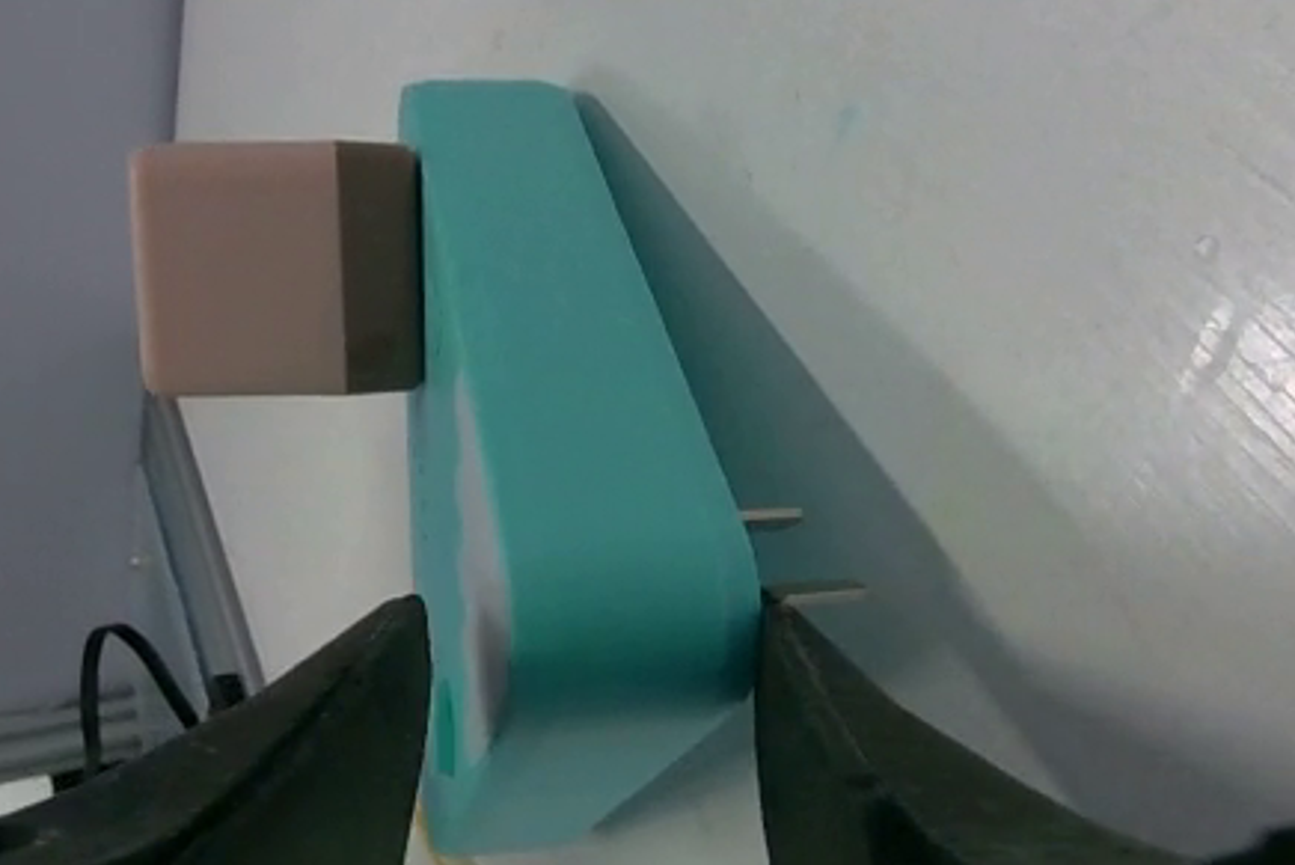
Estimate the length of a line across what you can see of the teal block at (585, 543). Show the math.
True size: about 12.4 cm
Opposite edges: (568, 93), (596, 824)
Apparent size = sqrt((596 - 568)^2 + (824 - 93)^2) = 732 px
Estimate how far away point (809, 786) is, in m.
0.099
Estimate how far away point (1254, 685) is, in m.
0.116
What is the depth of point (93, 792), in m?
0.086
